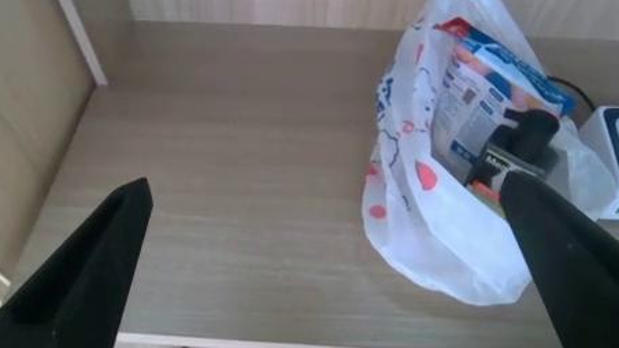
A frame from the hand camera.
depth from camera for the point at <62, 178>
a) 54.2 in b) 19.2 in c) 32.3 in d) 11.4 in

b)

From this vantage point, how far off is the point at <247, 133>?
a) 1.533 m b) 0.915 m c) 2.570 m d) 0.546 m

d)

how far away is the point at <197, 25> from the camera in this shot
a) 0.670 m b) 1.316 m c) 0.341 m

a)

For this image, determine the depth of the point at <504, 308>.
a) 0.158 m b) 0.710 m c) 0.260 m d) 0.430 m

d)

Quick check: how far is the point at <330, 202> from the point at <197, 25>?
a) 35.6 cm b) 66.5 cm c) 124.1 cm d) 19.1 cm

a)

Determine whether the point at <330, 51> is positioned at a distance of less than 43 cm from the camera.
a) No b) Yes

a)

